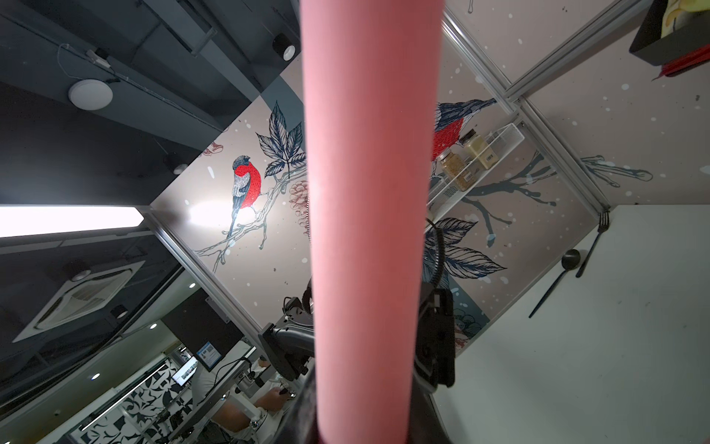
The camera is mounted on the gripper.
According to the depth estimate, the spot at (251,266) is 31.4 inches from the camera.
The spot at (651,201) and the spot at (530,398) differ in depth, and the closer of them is the spot at (530,398).
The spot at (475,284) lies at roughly 31.0 inches from the camera.
